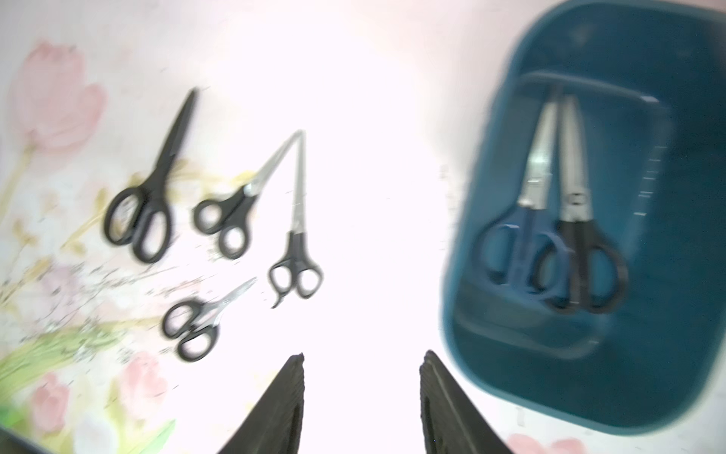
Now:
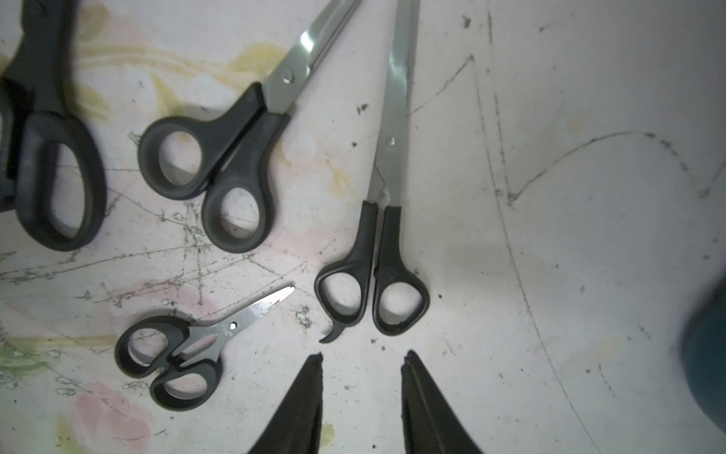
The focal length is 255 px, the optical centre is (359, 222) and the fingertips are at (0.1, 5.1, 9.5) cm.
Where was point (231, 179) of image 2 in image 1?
[230, 225]
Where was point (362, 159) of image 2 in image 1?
[287, 213]
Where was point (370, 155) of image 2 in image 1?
[291, 211]
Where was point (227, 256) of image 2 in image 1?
[225, 264]
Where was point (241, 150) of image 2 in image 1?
[236, 213]
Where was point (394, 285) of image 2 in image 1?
[304, 272]
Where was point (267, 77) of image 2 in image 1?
[248, 183]
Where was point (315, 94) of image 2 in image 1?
[267, 188]
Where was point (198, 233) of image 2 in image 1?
[212, 253]
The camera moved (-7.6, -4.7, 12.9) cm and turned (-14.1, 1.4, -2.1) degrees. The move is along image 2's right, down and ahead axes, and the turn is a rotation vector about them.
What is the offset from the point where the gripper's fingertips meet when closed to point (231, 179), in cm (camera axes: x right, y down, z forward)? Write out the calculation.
In image 1: (230, 225)
Lens distortion: small, but non-square pixels can throw off triangulation
Depth by eye ≈ 11.0 cm
Right of the camera ≈ -5.5 cm
Down from the camera ≈ -1.7 cm
Offset = (right, down, depth) - fingertips = (-5.5, -1.7, 11.0) - (0.1, 5.1, 9.5) = (-5.6, -6.8, 1.5) cm
Is that point where the fingertips would close? no
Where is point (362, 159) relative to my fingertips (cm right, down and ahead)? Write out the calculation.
In image 1: (287, 213)
Lens distortion: small
Corrected for the turn = (287, 213) rotated by (14.1, -1.4, 2.1) degrees = (279, 145)
Parallax in x = 279 - 362 = -83 px
Pixels from centre = 279 - 359 = -80 px
Depth = (focal length · move right - pixels from centre · move ahead) / parallax = (255 · (-7.6) - (-80) · 12.9) / (-83) = (-1938 - (-1032)) / (-83) = -906 / (-83) = 10.9 cm
Right of the camera ≈ 0.1 cm
Down from the camera ≈ -2.5 cm
Offset = (right, down, depth) - fingertips = (0.1, -2.5, 10.9) - (0.1, 5.1, 9.5) = (0.0, -7.6, 1.4) cm
Is that point where the fingertips would close? no
